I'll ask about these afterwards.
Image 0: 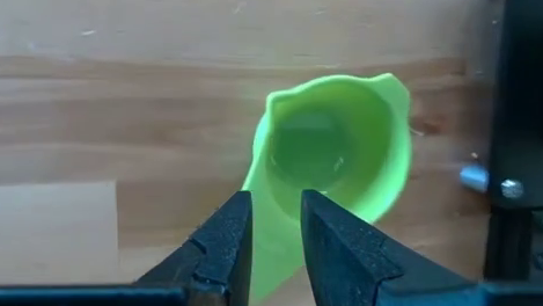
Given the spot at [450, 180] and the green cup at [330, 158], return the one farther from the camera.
the spot at [450, 180]
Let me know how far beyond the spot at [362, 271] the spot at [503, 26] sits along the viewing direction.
12.1 cm
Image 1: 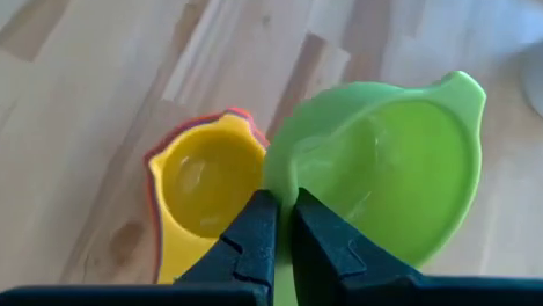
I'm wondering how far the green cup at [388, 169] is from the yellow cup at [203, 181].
14.0 cm
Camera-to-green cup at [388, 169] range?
13.9 cm
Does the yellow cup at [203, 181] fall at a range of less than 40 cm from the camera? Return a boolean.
true
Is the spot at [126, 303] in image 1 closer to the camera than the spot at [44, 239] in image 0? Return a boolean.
true
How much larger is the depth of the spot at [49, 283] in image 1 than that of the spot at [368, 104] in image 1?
13.2 cm
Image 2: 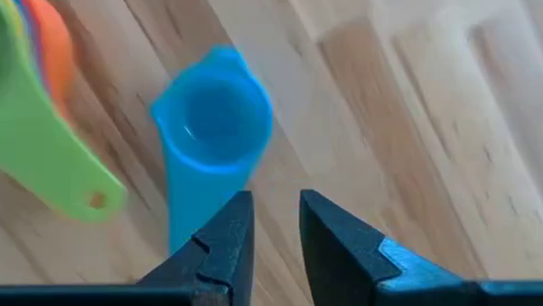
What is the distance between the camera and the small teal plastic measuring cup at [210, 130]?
21.3 cm
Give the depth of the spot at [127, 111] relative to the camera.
22.6 cm
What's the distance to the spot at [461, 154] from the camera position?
26.4 cm
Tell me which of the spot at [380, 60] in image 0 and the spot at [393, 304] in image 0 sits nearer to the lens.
the spot at [393, 304] in image 0
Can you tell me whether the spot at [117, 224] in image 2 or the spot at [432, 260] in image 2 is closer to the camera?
the spot at [117, 224] in image 2
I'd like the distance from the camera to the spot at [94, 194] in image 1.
25.9 cm
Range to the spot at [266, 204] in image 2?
24.8 cm
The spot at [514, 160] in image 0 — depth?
19.6 cm
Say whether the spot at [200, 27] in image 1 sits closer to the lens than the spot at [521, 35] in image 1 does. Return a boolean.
true
